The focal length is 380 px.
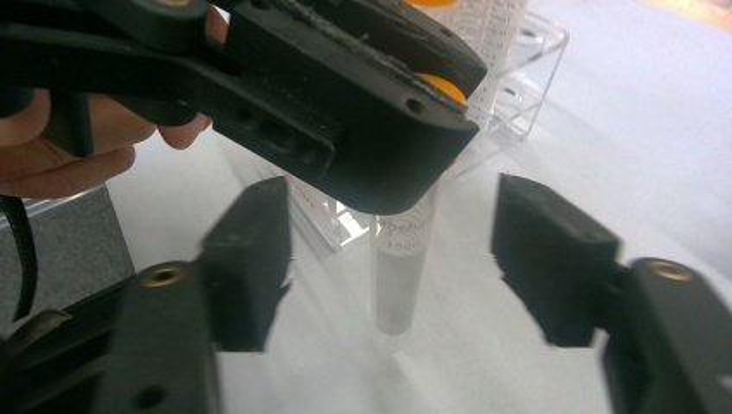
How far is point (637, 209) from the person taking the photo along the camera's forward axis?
215 mm

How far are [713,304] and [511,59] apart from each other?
0.508 feet

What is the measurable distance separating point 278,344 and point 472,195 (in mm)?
135

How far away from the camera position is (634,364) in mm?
73

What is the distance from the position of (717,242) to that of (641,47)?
0.665ft

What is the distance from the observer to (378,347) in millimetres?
171

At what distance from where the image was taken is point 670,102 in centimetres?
27.4

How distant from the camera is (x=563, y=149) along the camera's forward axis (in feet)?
0.809

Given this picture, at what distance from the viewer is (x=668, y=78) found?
0.959 feet

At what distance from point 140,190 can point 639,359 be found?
25.5 centimetres

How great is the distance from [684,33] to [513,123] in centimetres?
21.6

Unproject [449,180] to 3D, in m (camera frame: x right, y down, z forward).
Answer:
(0.052, -0.016, 0.232)

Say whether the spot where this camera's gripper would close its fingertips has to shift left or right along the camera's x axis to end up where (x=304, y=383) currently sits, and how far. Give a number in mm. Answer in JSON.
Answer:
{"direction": "left", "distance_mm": 35}

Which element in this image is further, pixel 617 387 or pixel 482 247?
pixel 482 247

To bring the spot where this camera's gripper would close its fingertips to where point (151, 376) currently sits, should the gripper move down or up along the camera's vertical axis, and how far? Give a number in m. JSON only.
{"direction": "down", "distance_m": 0.020}

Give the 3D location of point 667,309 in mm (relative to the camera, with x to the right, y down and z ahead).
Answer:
(54, 19, 67)

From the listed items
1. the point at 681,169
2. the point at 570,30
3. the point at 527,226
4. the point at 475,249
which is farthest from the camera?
the point at 570,30

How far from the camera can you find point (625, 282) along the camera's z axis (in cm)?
8.0

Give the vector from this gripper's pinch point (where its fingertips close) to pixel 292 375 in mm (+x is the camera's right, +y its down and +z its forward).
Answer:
(-41, 68, 53)

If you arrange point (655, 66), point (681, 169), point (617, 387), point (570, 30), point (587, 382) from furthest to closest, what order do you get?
point (570, 30) → point (655, 66) → point (681, 169) → point (587, 382) → point (617, 387)

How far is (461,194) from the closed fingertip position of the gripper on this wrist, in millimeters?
124

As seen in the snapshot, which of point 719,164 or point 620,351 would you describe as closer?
point 620,351

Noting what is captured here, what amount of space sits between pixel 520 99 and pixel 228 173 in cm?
21.5

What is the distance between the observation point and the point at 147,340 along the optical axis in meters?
0.063

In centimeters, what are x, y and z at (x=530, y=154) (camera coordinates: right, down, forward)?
(10.8, -3.4, 24.4)

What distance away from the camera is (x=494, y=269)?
0.194 metres
